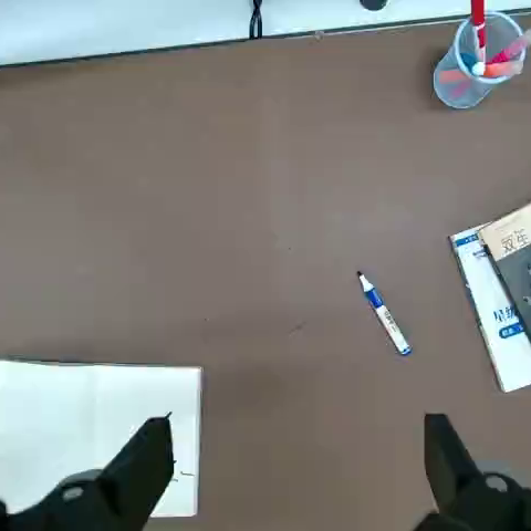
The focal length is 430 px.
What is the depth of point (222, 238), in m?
0.614
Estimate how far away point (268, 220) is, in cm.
61.5
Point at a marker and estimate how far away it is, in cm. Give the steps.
Location: (386, 320)
Opposite edges: (358, 271), (407, 354)
Apparent size = √((407 − 358)² + (354 − 271)²) = 96 px
Actual size ≈ 13.7 cm
Depth = focal length × actual size ÷ apparent size = 430 × 13.7 ÷ 96 = 61.4 cm
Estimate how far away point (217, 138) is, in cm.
61.5
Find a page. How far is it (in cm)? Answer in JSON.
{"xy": [42, 428], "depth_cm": 59.6}
